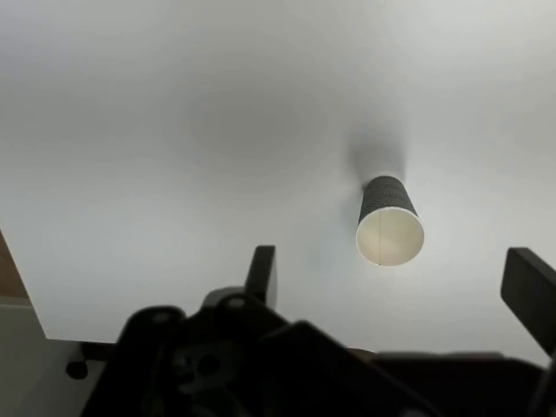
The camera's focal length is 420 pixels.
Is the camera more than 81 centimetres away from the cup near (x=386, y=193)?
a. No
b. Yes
a. No
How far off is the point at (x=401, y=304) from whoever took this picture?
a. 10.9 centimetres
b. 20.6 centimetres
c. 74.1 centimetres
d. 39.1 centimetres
c. 74.1 centimetres
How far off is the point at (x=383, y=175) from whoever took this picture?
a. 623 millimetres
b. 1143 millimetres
a. 623 millimetres
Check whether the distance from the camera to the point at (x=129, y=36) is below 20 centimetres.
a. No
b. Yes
a. No
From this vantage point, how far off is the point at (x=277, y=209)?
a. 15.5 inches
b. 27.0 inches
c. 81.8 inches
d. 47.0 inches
b. 27.0 inches
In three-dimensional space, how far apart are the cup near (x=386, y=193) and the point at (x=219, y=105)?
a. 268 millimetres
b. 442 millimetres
a. 268 millimetres
